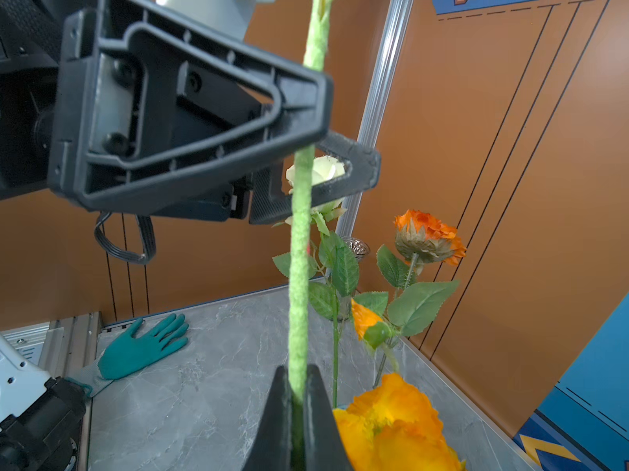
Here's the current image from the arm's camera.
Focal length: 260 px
viewer distance to the surface at (561, 221): 515 millimetres
viewer distance to the orange bloom at (429, 238): 336 millimetres
viewer distance to the surface at (578, 145): 486 millimetres
viewer distance to the surface at (278, 395): 78 millimetres
viewer distance to the surface at (103, 110): 74 millimetres
viewer distance to the surface at (558, 196): 514 millimetres
distance camera to the surface at (196, 406): 495 millimetres
